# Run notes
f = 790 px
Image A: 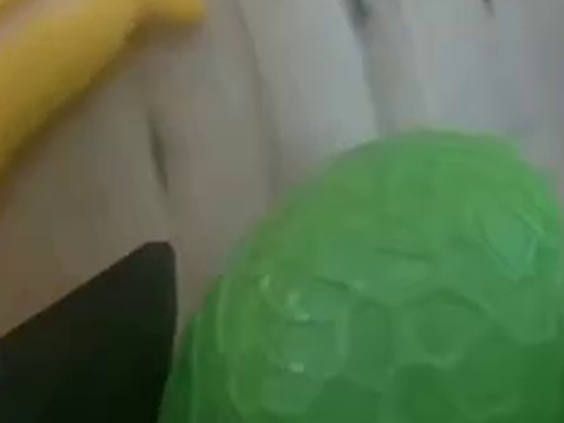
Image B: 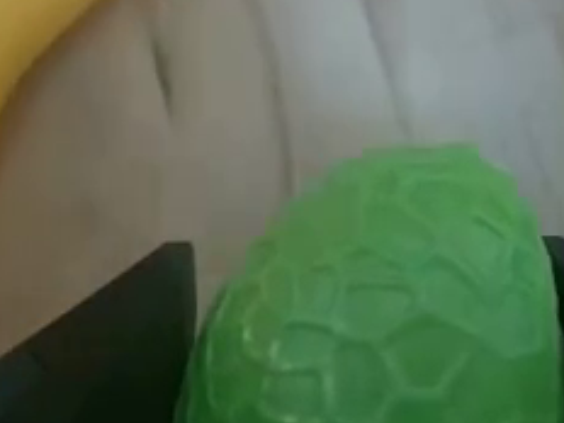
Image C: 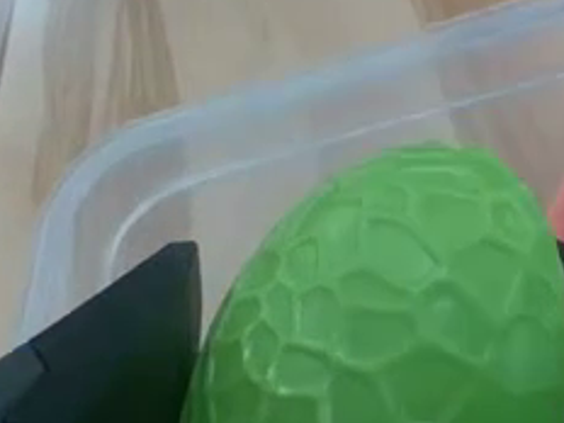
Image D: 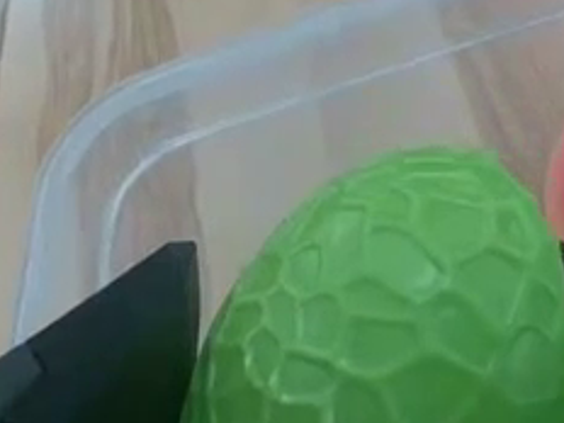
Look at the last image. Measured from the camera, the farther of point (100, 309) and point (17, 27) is point (17, 27).
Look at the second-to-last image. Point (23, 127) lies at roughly 31.8cm from the camera.
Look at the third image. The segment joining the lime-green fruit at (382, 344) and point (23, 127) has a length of 27.2cm.
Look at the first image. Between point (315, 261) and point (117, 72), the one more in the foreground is point (315, 261).
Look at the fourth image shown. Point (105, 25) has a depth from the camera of 31.5cm.
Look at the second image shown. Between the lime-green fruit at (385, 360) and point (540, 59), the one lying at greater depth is point (540, 59).
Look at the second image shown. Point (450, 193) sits 8.4cm from the camera.
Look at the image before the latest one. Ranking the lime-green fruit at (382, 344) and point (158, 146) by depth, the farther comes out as point (158, 146).
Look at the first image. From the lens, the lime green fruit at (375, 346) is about 7.8cm away.
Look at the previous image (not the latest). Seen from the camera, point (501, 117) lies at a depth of 22.8cm.
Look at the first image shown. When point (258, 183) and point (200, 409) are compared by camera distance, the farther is point (258, 183).
